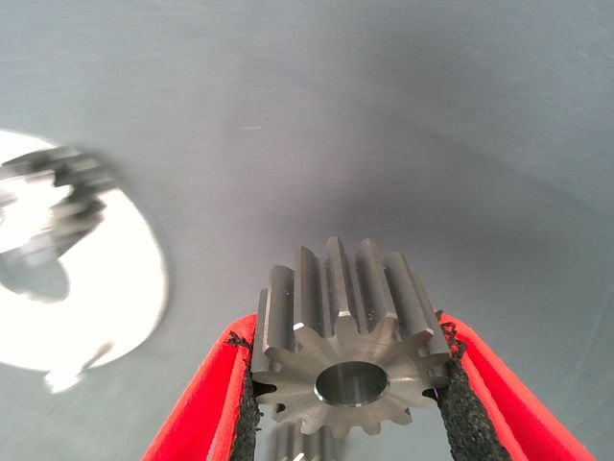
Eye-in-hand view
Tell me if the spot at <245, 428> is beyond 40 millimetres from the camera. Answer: Yes
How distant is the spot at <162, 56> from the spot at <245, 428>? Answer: They're about 143 millimetres apart.
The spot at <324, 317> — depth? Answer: Around 76 millimetres.
